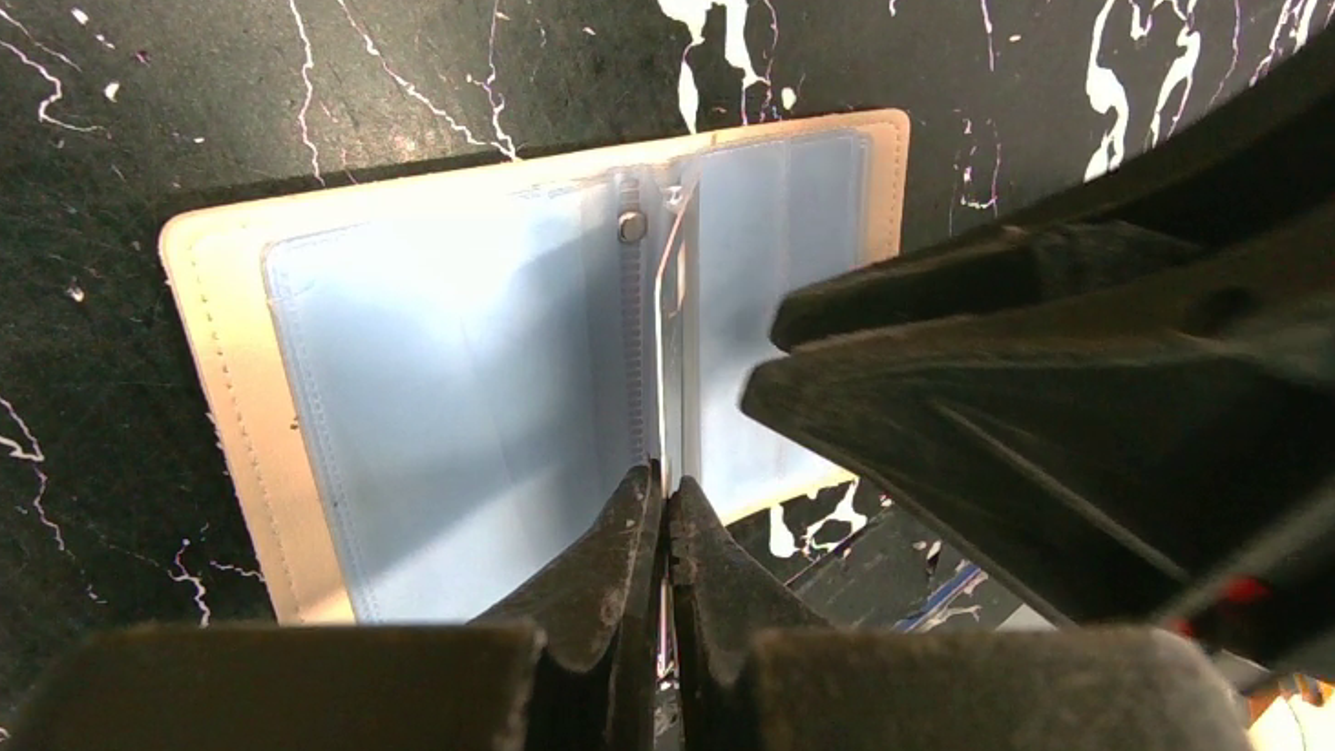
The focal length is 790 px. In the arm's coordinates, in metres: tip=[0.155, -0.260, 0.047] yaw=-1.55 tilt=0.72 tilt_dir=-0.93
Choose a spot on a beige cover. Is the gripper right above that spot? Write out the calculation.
Beige cover: pixel (218, 240)
Going straight down, the gripper lands at: (579, 416)
Gap right in the image ≈ -0.059 m
Gap up in the image ≈ 0.049 m
Image right, in the arm's axes = (cos(yaw), sin(yaw)) = (cos(-1.55), sin(-1.55)) = (0.021, -1.000)
Image up, in the arm's axes = (-sin(yaw), cos(yaw)) = (1.000, 0.021)
Move = gap right × image right + gap up × image up = -0.059 × (0.021, -1.000) + 0.049 × (1.000, 0.021) = (0.048, 0.060) m
Target = tip + move = (0.155, -0.260) + (0.048, 0.060) = (0.203, -0.200) m
Length of the move = √(0.048² + 0.060²) = 0.077 m
Lined up (within 0.02 m)? 0.077 ≥ 0.02, so no
